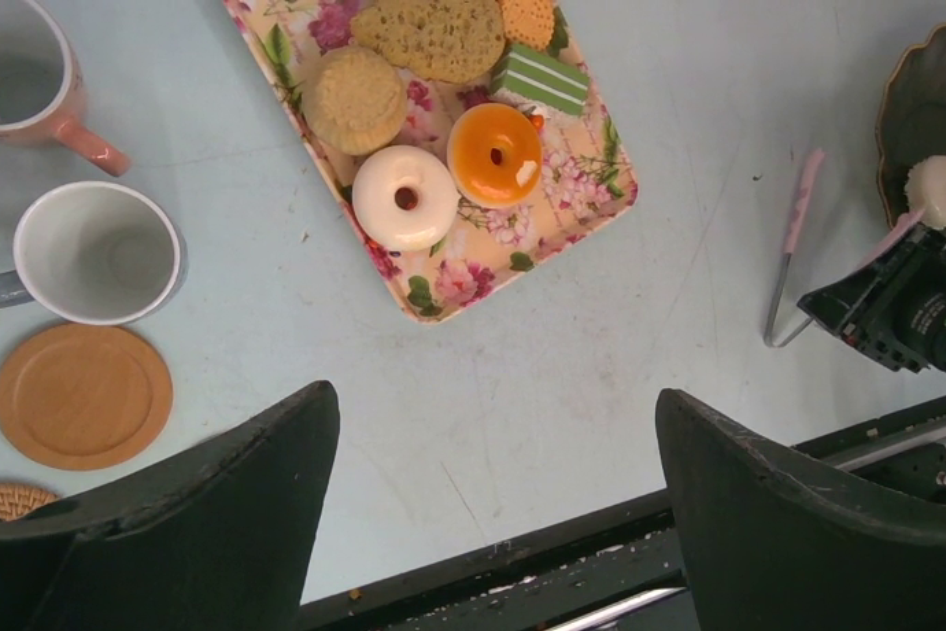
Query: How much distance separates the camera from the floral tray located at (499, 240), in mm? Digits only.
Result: 438
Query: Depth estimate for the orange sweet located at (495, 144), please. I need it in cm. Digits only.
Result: 40.1
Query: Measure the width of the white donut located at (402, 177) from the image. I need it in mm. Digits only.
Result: 68
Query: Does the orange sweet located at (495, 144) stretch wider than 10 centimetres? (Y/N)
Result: N
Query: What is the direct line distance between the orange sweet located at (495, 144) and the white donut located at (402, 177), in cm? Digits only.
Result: 6.9
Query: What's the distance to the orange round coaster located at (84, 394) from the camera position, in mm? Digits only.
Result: 347
